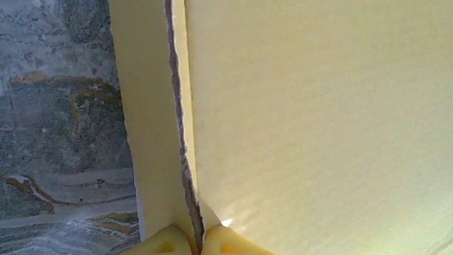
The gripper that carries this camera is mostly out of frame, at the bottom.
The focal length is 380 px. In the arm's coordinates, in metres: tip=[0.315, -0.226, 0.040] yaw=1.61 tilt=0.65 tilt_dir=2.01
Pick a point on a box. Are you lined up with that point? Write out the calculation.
Box: pixel (330, 109)
Spot straight below the gripper: (153, 220)
Error right in the image ≈ 0.042 m
Error up in the image ≈ 0.031 m
Image right, in the arm's axes = (cos(yaw), sin(yaw)) = (cos(1.61), sin(1.61)) = (-0.039, 0.999)
Image up, in the arm's axes = (-sin(yaw), cos(yaw)) = (-0.999, -0.039)
Move = error right × image right + error up × image up = 0.042 × (-0.039, 0.999) + 0.031 × (-0.999, -0.039) = (-0.033, 0.041) m
Target = tip + move = (0.315, -0.226) + (-0.033, 0.041) = (0.282, -0.185) m
Length of the move = √((-0.033)² + 0.041²) = 0.053 m
Lined up (within 0.02 m)? 0.053 ≥ 0.02, so no
